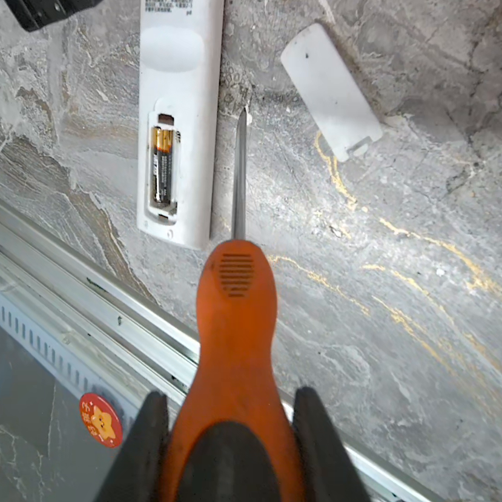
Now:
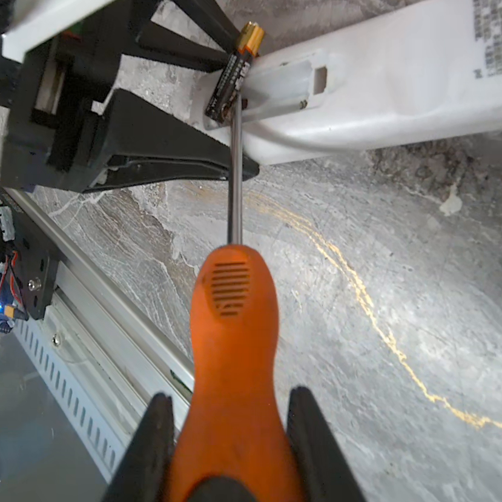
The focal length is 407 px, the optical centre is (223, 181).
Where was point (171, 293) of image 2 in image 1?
[75, 217]
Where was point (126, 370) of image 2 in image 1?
[52, 286]
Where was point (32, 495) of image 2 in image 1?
out of view
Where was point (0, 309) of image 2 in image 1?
out of view
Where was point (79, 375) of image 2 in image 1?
[14, 300]
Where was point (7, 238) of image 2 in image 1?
out of view
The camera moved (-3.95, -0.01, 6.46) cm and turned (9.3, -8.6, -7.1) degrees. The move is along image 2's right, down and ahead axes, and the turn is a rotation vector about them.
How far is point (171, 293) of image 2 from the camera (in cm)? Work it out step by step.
Match in image 1: (75, 217)
Lens distortion: small, but non-square pixels can throw off triangulation
Estimated depth ~ 26.2 cm
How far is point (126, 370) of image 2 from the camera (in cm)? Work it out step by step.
Match in image 1: (52, 286)
Lens distortion: small, but non-square pixels can throw off triangulation
Estimated depth ~ 29.5 cm
